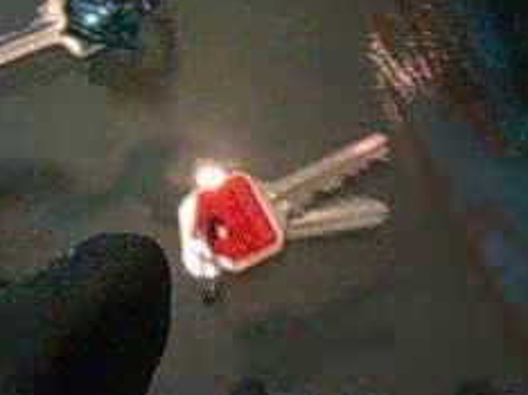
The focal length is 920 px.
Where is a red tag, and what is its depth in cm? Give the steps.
Location: (242, 229)
Edge pixels: (217, 189), (254, 264)
Apparent size = √((254 − 217)² + (264 − 189)²) = 84 px
Real size ≈ 1.7 cm
Distance = focal length × real size ÷ apparent size = 920 × 1.7 ÷ 84 = 18.6 cm
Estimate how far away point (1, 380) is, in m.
0.068
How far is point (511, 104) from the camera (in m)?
0.202
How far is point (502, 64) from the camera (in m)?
0.205
